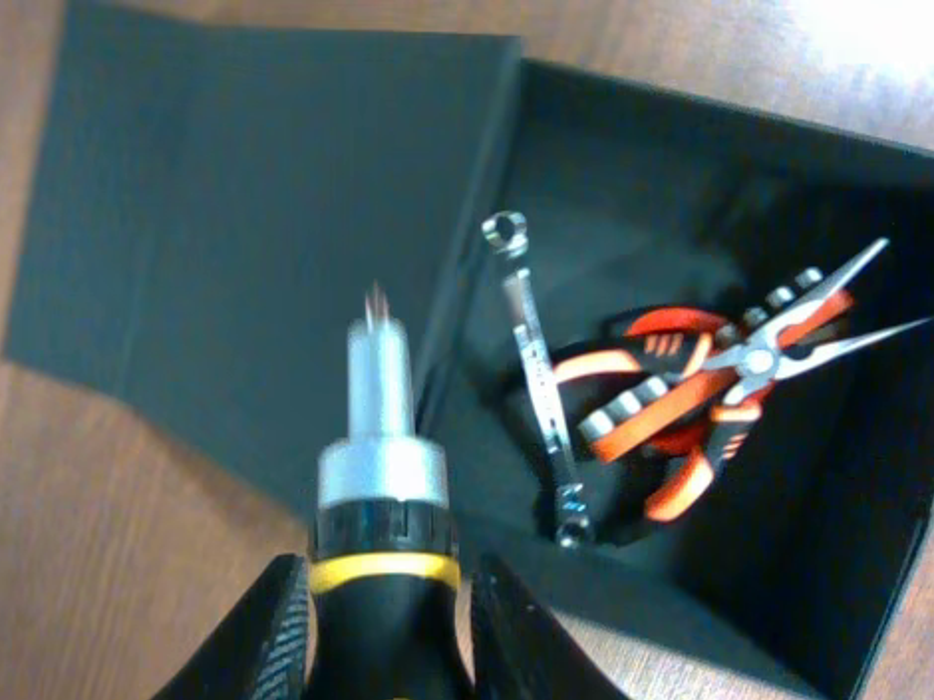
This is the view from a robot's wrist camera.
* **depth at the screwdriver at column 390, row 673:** 8 centimetres
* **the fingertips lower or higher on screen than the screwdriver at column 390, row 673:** higher
